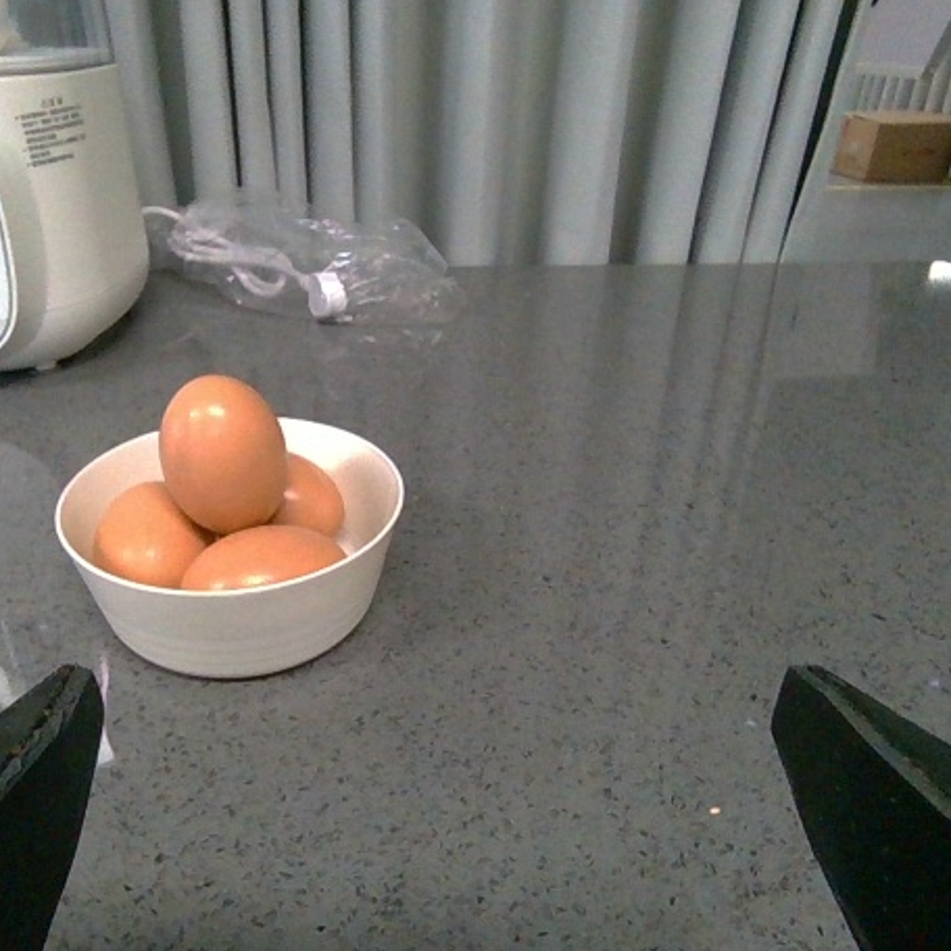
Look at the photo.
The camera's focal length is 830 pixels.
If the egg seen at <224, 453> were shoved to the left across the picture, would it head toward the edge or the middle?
The edge.
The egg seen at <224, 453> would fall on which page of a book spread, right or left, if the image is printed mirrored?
Right.
